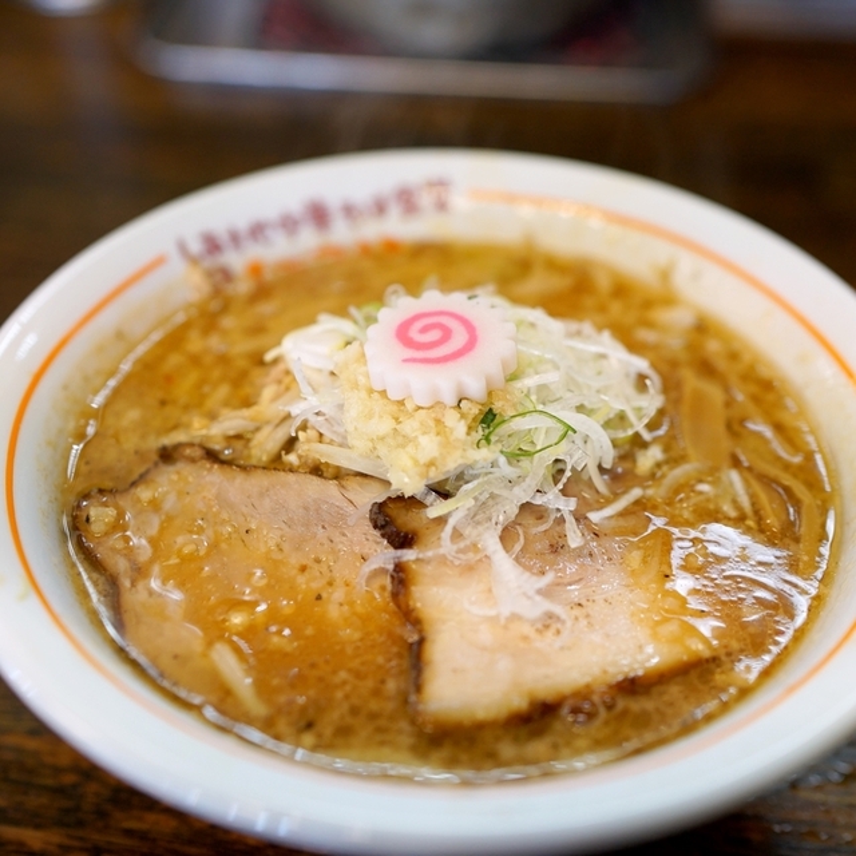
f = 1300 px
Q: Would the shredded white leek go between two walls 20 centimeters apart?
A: yes
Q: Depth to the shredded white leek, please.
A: 28.9 centimeters
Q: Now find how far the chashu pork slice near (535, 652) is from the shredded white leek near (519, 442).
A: 4.8 centimeters
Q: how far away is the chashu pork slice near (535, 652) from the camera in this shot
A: 27.0 centimeters
